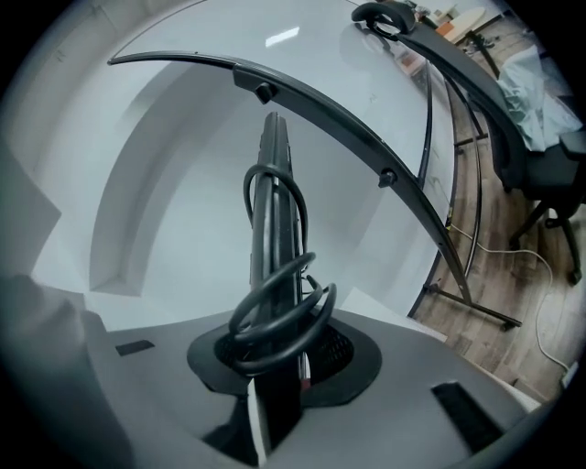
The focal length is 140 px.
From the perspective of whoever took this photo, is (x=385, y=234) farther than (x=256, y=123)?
Yes

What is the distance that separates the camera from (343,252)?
0.49m

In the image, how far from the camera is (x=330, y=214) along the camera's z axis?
463mm

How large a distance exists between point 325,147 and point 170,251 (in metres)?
0.65

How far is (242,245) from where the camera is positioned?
1.401ft

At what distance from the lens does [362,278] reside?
51.0 cm

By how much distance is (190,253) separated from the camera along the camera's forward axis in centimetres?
39.7

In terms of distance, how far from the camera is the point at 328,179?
1.467 feet

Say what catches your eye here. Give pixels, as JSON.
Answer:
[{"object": "keyboard", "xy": [272, 201]}]

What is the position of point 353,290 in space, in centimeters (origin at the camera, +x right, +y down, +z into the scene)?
(25.0, 23.0, 51.2)

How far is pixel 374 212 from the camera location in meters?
0.49

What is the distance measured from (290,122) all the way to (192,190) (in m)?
0.40

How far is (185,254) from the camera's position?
0.39 m

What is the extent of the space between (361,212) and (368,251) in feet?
0.51

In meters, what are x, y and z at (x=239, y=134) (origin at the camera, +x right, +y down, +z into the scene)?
(-0.174, -0.331, 0.383)

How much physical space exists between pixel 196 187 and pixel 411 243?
2.934 ft
